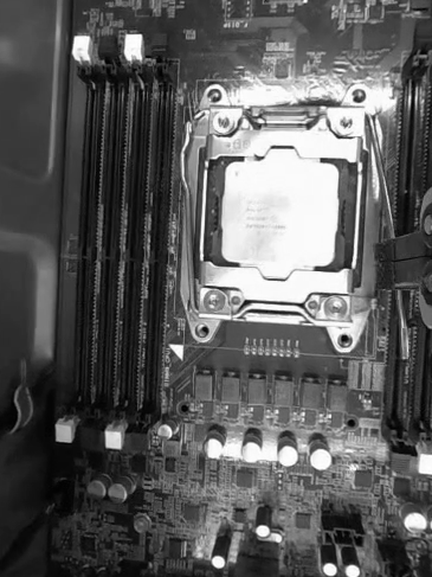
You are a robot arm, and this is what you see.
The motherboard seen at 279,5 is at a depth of 0.185 meters.
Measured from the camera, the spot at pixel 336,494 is 0.183 meters away.
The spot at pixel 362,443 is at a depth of 0.181 meters.
